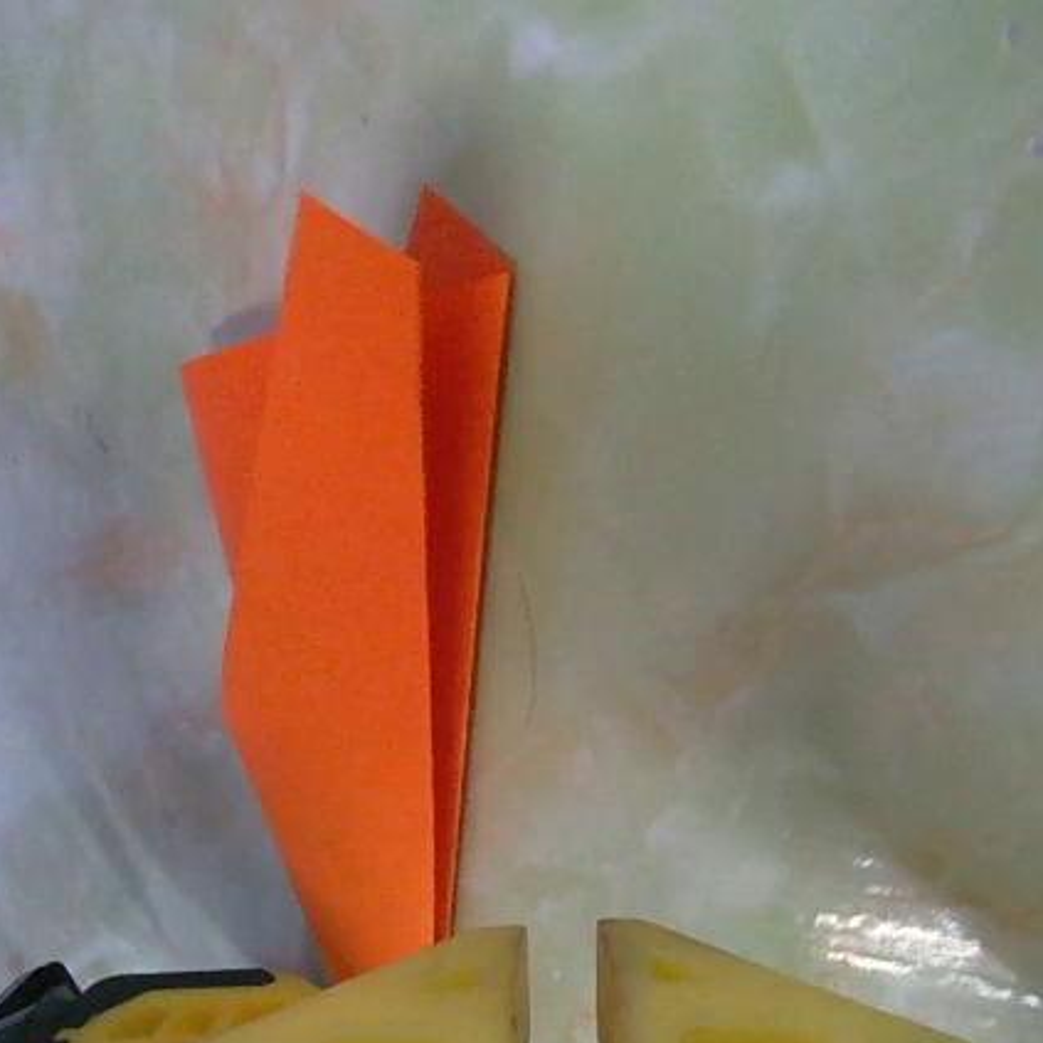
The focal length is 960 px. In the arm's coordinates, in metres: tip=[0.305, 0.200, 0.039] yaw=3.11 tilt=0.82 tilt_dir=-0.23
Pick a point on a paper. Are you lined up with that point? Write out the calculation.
Paper: at (343, 425)
Spot straight below the gripper: (732, 858)
Error right in the image ≈ -0.047 m
Error up in the image ≈ 0.049 m
Image right, in the arm's axes = (cos(yaw), sin(yaw)) = (cos(3.11), sin(3.11)) = (-1.000, 0.032)
Image up, in the arm's axes = (-sin(yaw), cos(yaw)) = (-0.032, -1.000)
Move = error right × image right + error up × image up = -0.047 × (-1.000, 0.032) + 0.049 × (-0.032, -1.000) = (0.045, -0.051) m
Target = tip + move = (0.305, 0.200) + (0.045, -0.051) = (0.350, 0.149) m
Length of the move = √(0.045² + (-0.051)²) = 0.068 m
Lined up (within 0.02 m)? 0.068 ≥ 0.02, so no
